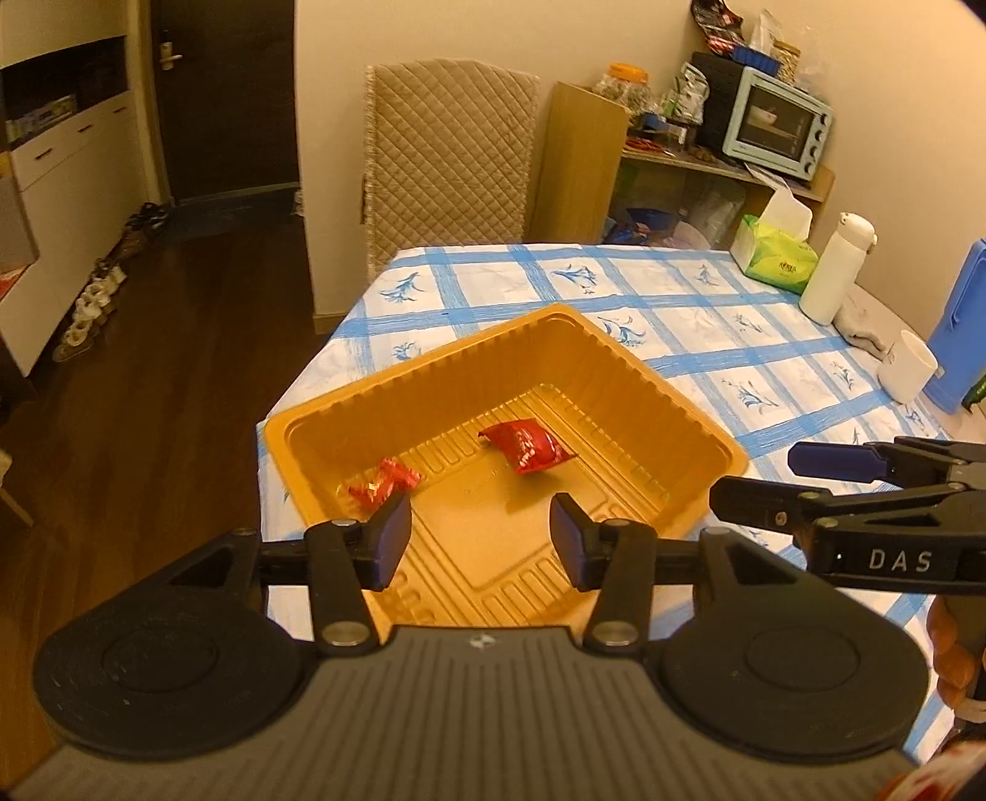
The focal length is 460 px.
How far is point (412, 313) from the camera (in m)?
0.47
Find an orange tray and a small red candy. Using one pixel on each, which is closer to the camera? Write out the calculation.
Orange tray: pixel (480, 563), depth ≈ 29.1 cm
Small red candy: pixel (529, 446), depth ≈ 32.4 cm
Compare the depths: 29.1 < 32.4
Closer: orange tray
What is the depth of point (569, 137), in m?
1.11
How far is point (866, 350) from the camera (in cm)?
55.4
